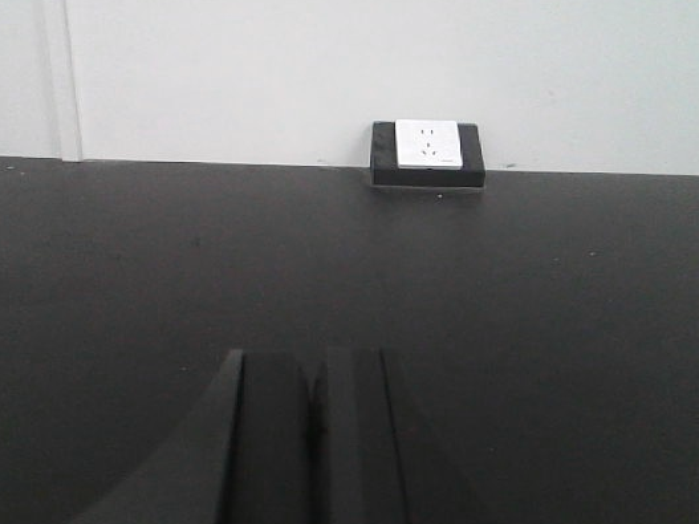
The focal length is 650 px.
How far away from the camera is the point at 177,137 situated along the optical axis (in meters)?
0.898

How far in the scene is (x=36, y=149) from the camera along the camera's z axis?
904mm

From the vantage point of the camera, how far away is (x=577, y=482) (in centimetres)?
37.1

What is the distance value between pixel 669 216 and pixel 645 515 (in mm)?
509

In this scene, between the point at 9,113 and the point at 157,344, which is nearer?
the point at 157,344

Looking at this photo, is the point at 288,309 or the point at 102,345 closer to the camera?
the point at 102,345

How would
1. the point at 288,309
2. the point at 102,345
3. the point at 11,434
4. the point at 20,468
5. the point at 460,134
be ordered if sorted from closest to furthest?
1. the point at 20,468
2. the point at 11,434
3. the point at 102,345
4. the point at 288,309
5. the point at 460,134

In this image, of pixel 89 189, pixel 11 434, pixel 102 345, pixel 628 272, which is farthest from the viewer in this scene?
pixel 89 189

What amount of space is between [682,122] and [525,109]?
0.208 metres

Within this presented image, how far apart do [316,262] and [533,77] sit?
448mm

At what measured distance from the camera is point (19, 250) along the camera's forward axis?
61.1 cm

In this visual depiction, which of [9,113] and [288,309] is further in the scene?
[9,113]

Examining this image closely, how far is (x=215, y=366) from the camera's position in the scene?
0.448 metres

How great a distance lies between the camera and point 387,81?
869 millimetres

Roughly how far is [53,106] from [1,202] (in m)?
0.208

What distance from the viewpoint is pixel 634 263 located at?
2.122 ft

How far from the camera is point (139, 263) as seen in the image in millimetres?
595

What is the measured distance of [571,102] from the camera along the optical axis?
885 mm

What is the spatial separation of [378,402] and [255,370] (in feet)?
0.075

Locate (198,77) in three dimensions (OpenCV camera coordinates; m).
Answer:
(-0.204, -0.250, 0.864)

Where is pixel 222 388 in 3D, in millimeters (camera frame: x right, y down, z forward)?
(-20, 20, 105)

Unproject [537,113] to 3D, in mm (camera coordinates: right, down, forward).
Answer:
(255, -202, 891)

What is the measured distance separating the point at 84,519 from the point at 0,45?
0.945 metres
